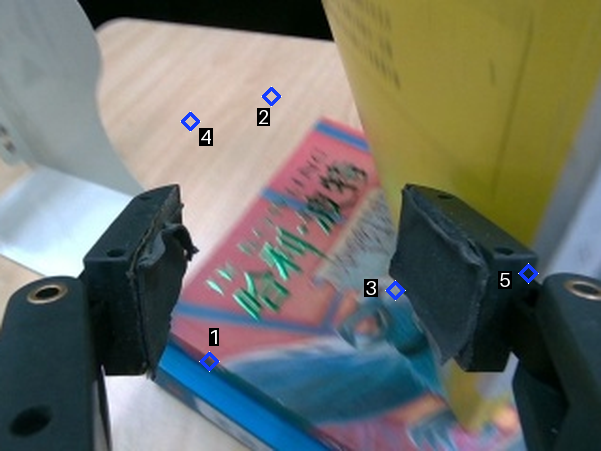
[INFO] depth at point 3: 19.7cm
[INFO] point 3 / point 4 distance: 25.9cm
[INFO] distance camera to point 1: 17.9cm
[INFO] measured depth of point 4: 36.8cm
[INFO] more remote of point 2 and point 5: point 2
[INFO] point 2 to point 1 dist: 28.1cm
